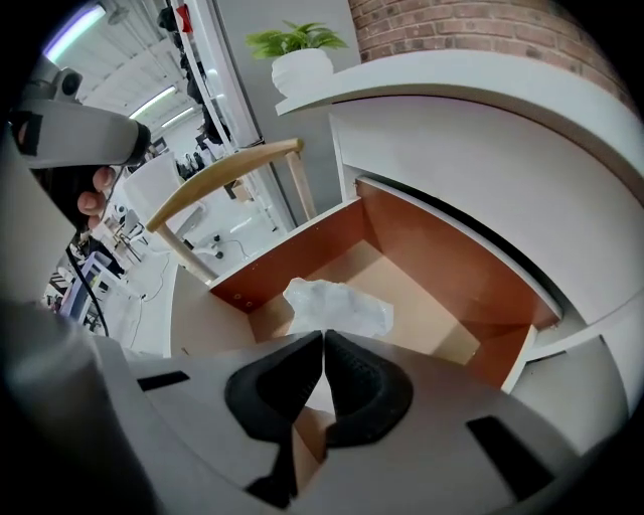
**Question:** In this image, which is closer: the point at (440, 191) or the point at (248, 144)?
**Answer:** The point at (440, 191).

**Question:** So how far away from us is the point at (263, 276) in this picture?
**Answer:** 22.6 cm.

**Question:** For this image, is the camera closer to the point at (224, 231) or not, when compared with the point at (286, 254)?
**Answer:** No.

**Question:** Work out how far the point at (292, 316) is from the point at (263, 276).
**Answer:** 8.3 cm.

